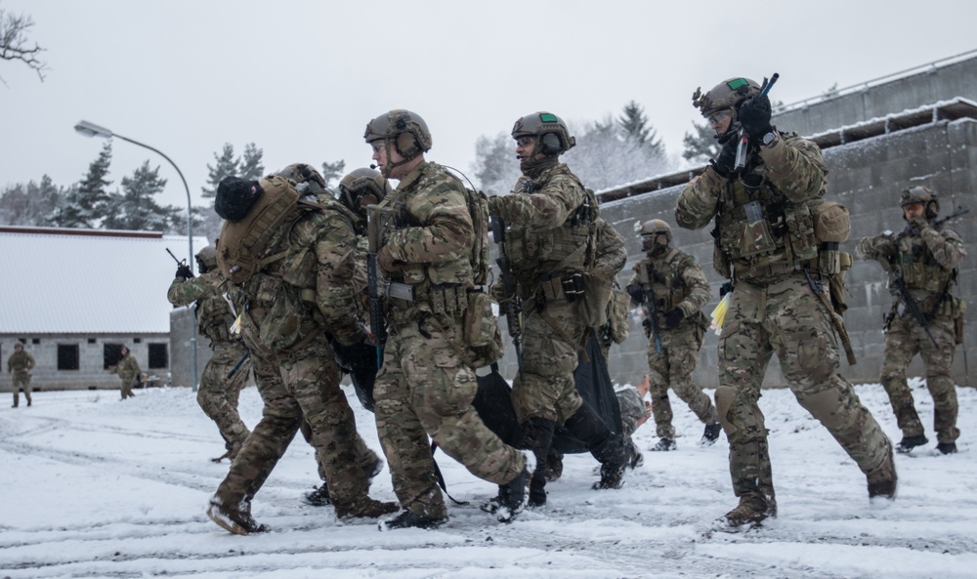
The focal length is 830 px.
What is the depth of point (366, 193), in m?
4.980
